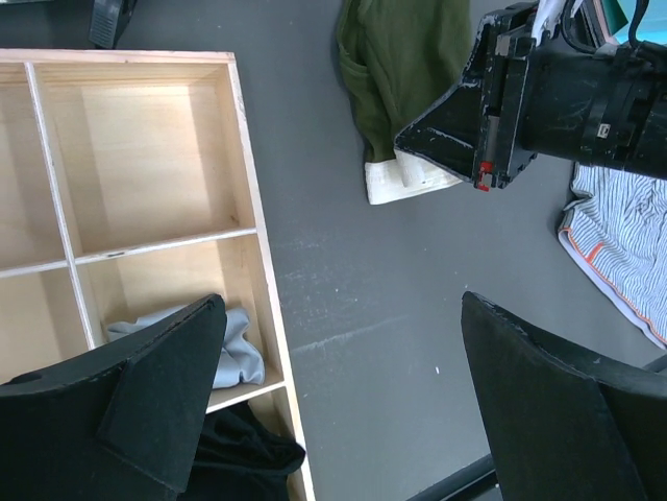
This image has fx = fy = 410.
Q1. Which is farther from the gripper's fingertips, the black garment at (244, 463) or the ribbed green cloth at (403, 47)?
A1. ribbed green cloth

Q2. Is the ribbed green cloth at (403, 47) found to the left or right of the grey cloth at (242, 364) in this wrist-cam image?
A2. right

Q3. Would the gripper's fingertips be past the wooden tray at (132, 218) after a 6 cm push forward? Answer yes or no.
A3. no

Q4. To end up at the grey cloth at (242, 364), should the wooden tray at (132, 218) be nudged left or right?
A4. right

